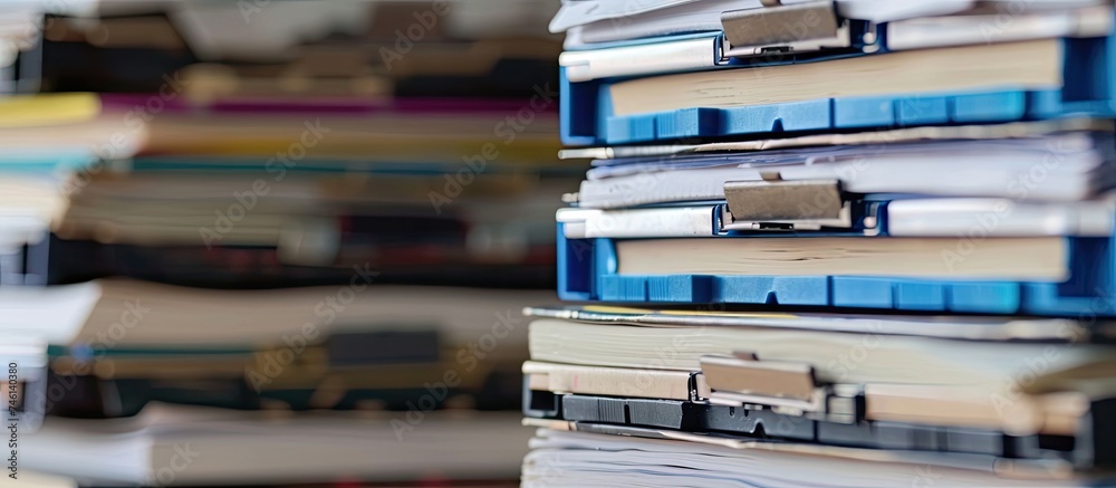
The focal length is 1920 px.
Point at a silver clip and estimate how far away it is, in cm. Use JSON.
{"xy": [785, 204], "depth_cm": 75.0}
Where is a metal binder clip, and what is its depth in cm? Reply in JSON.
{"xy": [779, 389], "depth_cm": 74.3}
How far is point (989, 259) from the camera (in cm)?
70.9
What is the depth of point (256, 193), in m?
0.939
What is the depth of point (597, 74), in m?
0.831
